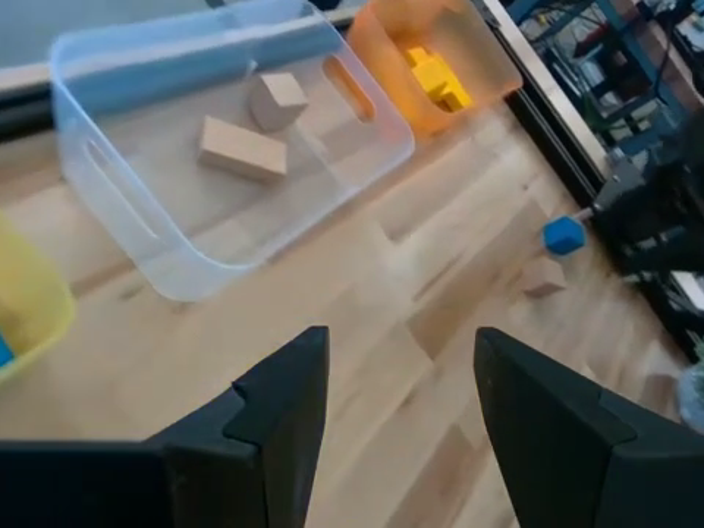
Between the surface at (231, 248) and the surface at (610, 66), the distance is 118.4in.
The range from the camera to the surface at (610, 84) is 105.2in.
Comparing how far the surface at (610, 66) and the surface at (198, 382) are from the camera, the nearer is the surface at (198, 382).
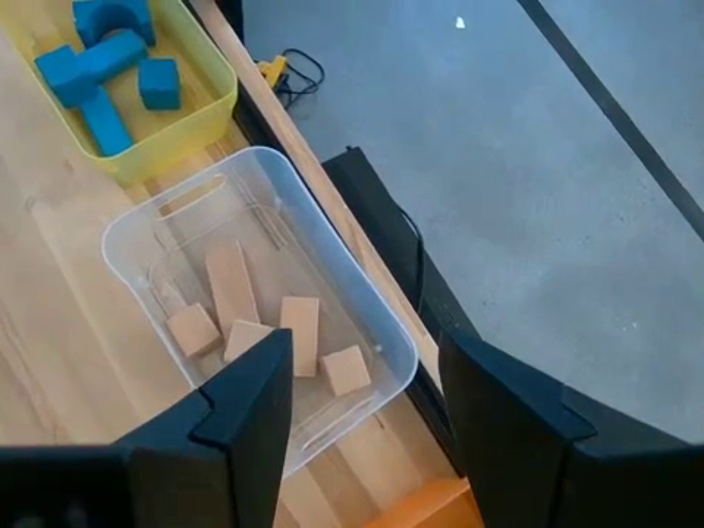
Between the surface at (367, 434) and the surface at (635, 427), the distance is 13.3in.
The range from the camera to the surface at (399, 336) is 14.2in.
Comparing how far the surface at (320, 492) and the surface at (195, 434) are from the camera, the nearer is the surface at (195, 434).
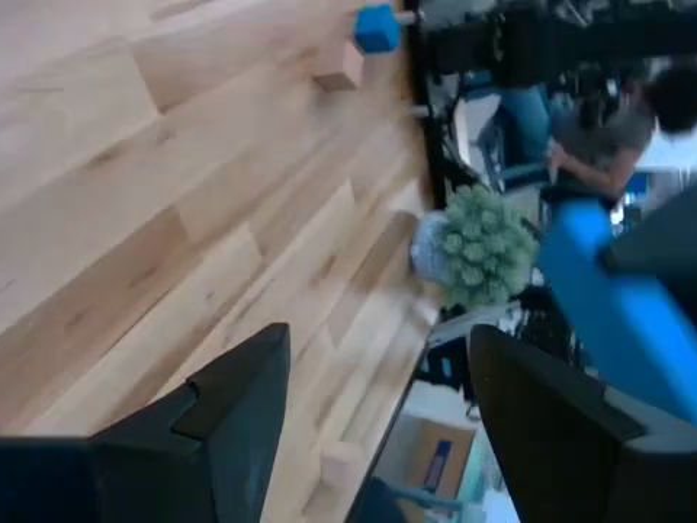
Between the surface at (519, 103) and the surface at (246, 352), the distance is 21.7in.
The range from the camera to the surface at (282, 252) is 14.4in.
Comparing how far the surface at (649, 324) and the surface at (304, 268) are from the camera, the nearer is the surface at (649, 324).
